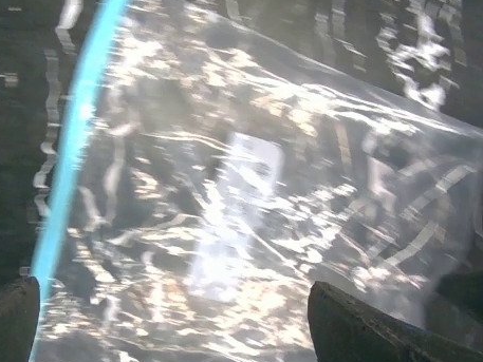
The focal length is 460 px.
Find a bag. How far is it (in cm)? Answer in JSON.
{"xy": [257, 178], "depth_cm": 32.7}
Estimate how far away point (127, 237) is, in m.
0.319
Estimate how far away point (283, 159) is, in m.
0.328
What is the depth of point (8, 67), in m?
0.296
